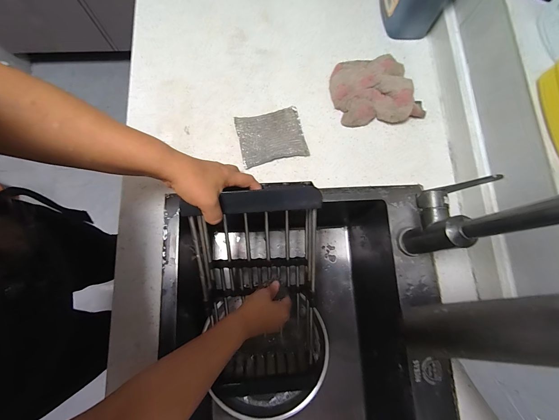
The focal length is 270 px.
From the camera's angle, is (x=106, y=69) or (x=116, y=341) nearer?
(x=116, y=341)

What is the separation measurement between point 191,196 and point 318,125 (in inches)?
10.61

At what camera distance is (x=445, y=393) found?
1.330 ft

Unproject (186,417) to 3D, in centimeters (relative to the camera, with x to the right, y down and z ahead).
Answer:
(-10.2, 22.7, 29.2)

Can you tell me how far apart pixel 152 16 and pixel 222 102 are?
0.217m

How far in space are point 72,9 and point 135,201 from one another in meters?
1.082

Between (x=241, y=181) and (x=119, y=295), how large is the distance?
0.835ft

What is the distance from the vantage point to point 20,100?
0.789ft

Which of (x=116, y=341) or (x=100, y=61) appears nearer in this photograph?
(x=116, y=341)

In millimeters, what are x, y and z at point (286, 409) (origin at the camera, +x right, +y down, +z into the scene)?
(13, 377, 502)

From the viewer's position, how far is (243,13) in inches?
19.64

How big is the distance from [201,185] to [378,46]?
1.467 ft

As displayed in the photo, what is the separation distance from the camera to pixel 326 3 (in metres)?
0.517

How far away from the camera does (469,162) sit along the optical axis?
473mm

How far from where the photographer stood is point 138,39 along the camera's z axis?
48.3 centimetres

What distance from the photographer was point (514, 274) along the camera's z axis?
1.273 feet

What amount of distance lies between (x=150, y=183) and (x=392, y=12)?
52.4cm

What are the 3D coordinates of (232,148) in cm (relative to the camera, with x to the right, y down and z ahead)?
(-8.1, -10.5, 45.5)

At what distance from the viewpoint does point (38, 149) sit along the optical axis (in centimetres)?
27.7

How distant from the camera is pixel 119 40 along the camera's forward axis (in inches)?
43.48

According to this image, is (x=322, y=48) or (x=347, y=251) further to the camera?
(x=347, y=251)

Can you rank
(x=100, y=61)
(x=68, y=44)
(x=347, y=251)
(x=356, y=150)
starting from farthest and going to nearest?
(x=100, y=61), (x=68, y=44), (x=347, y=251), (x=356, y=150)

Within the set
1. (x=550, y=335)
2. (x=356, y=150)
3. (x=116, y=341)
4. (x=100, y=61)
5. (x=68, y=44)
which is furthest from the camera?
(x=100, y=61)
